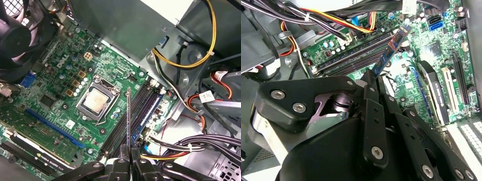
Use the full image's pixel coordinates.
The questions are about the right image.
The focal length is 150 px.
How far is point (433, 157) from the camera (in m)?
0.095
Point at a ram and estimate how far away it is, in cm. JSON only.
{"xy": [391, 46], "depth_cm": 15.7}
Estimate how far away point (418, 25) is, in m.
0.213
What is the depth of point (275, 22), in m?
0.203
